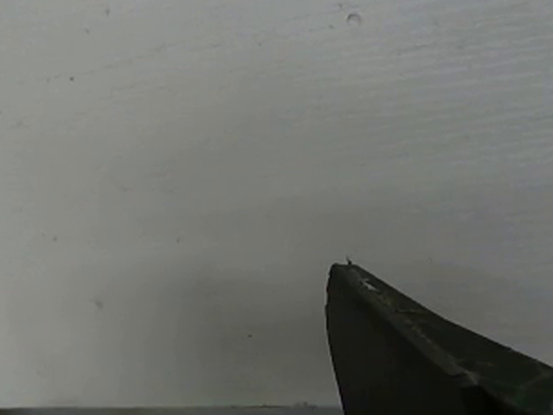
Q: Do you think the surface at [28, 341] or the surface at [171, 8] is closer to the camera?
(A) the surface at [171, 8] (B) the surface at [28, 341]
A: A
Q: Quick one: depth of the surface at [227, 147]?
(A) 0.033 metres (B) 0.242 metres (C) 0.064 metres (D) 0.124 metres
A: B
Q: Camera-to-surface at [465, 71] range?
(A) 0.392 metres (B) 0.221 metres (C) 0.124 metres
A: B
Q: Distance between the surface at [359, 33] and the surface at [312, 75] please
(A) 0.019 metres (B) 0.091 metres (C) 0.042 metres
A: A
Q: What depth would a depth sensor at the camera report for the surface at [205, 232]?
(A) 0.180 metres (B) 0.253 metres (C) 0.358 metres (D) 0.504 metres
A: B
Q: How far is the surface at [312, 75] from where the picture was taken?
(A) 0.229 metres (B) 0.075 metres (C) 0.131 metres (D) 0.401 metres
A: A
